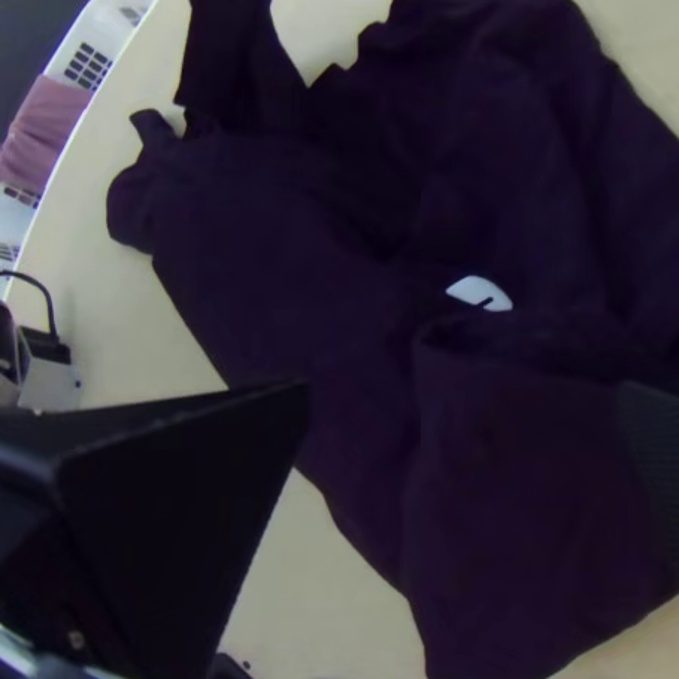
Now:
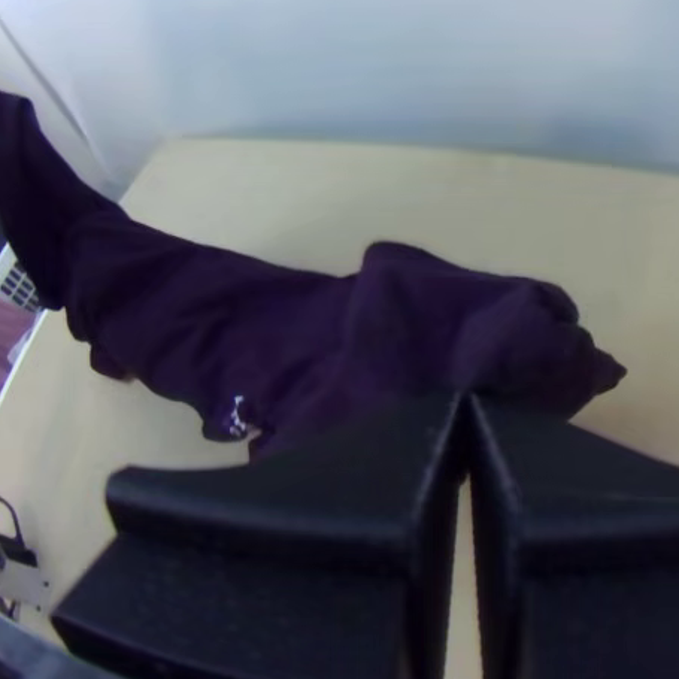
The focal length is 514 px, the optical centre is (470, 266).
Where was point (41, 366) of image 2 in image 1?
[99, 132]
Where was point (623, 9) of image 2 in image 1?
out of view
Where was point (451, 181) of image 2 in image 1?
out of view
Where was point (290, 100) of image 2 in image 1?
out of view
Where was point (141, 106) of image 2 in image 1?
out of view
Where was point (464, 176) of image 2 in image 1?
out of view
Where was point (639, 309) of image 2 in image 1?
out of view
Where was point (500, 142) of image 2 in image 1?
out of view
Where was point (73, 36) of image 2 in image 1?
out of view
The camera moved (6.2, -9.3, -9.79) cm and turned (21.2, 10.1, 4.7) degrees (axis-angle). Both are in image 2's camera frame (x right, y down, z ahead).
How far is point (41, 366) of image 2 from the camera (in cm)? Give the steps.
In image 1: (99, 132)
Lens distortion: too large to triangulate
Depth by eye: about 53.3 cm
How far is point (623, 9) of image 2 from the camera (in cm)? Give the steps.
In image 1: out of view, so can't triangulate
Depth by eye: about 40.1 cm
